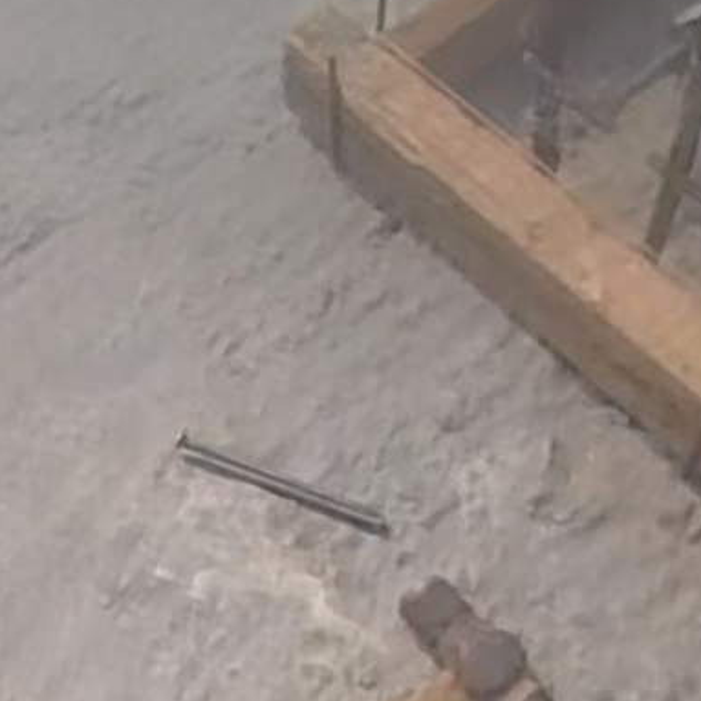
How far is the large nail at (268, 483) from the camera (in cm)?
64.0
